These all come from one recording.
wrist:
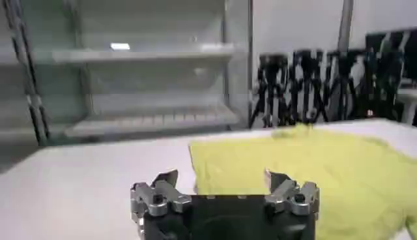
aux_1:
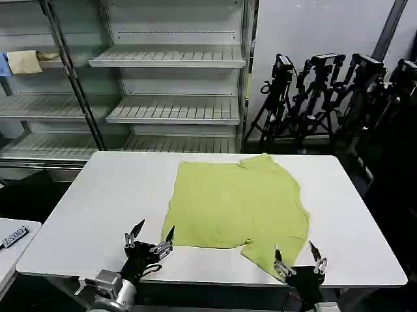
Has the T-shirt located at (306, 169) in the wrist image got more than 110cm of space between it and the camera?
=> no
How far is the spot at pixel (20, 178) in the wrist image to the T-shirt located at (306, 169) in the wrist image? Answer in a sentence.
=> It's about 63.4cm.
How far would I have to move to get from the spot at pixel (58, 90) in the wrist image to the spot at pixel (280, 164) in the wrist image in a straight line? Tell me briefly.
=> Looks like 110.3cm.
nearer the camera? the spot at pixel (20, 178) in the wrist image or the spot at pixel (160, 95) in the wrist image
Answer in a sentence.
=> The spot at pixel (20, 178) in the wrist image sits closer.
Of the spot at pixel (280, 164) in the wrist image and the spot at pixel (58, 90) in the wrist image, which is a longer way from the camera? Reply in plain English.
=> The spot at pixel (58, 90) in the wrist image, by depth.
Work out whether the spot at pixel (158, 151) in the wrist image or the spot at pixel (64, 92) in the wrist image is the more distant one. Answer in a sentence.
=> It's the spot at pixel (64, 92) in the wrist image.
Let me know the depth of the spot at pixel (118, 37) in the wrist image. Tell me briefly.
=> Depth: 136.4cm.
